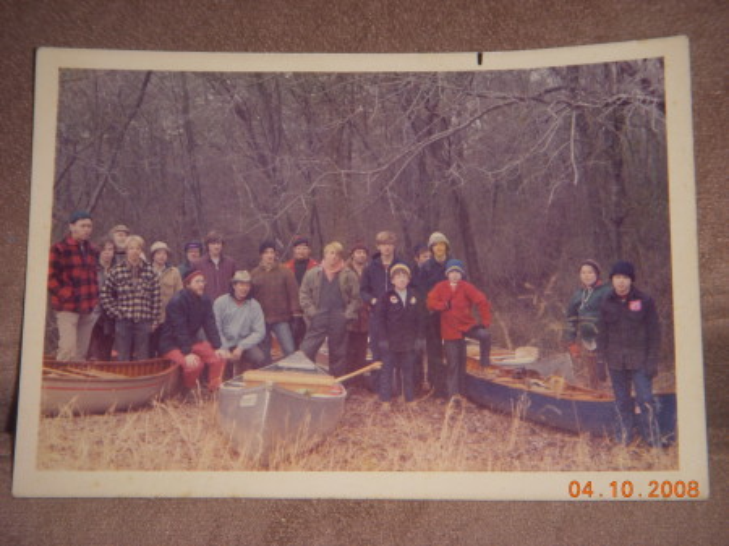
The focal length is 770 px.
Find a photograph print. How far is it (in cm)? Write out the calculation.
Position in the image: (360, 273)
Edge pixels: (29, 282), (695, 263)
Apparent size = sqrt((695 - 29)^2 + (282 - 263)^2) = 666 px
True size ≈ 12.6 cm
Depth = focal length * true size / apparent size = 770 * 12.6 / 666 = 14.6 cm
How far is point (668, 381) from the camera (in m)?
0.143
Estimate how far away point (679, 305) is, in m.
0.144
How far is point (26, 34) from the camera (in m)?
0.150
